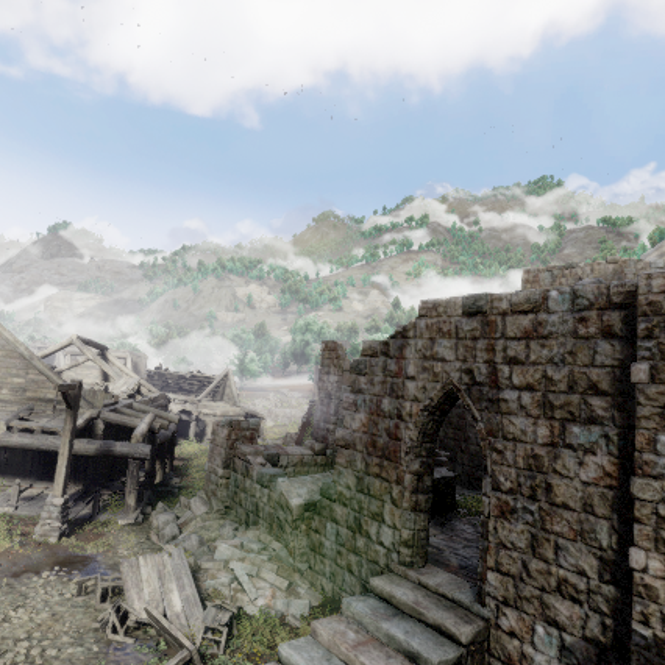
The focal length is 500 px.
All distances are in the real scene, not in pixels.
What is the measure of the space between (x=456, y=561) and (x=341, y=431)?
4.03 metres

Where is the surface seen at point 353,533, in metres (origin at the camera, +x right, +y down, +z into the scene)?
(0.48, 4.88, 12.42)

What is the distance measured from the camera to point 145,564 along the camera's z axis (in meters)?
12.1

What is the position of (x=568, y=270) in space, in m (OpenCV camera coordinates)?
(13.84, -3.64, 29.89)

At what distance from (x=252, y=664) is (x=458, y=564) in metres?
5.03

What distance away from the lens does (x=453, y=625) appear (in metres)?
9.17

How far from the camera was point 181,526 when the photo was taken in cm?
1625

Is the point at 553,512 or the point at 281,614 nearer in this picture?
the point at 553,512

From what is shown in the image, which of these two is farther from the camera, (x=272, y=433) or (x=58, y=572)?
(x=272, y=433)

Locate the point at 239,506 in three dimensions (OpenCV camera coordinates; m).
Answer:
(-3.16, 5.84, 16.90)

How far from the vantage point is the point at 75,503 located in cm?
1805

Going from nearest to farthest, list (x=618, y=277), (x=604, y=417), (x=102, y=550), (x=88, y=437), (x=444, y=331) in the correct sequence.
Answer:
1. (x=604, y=417)
2. (x=444, y=331)
3. (x=102, y=550)
4. (x=88, y=437)
5. (x=618, y=277)

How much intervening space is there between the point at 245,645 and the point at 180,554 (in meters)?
2.95

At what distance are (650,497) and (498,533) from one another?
2917 mm

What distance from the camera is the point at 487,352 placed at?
10150 millimetres

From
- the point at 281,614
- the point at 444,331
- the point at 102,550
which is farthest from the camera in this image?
the point at 102,550

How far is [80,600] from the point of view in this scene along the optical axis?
38.4 feet

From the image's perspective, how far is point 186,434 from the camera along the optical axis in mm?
41426

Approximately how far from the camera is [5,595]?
452 inches

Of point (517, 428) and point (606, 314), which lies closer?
point (606, 314)

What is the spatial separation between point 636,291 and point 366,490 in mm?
7305

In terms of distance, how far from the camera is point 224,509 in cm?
1683

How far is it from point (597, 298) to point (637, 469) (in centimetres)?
277
